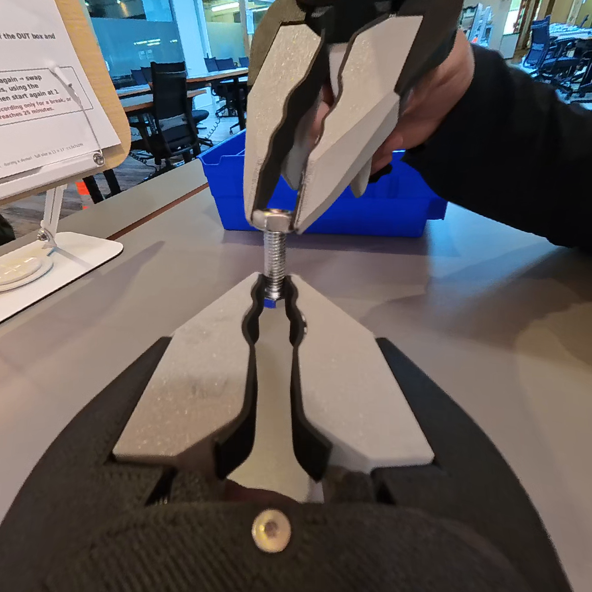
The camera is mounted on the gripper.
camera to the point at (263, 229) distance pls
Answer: The camera is 13.0 cm from the point at (263, 229).
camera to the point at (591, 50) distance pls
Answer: The camera is 469.5 cm from the point at (591, 50).
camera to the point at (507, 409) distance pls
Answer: The camera is 21.1 cm from the point at (507, 409).
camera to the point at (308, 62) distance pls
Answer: The camera is 14.9 cm from the point at (308, 62).
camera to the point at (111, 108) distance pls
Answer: The camera is 37.4 cm from the point at (111, 108).
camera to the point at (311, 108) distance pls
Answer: The camera is 17.4 cm from the point at (311, 108).
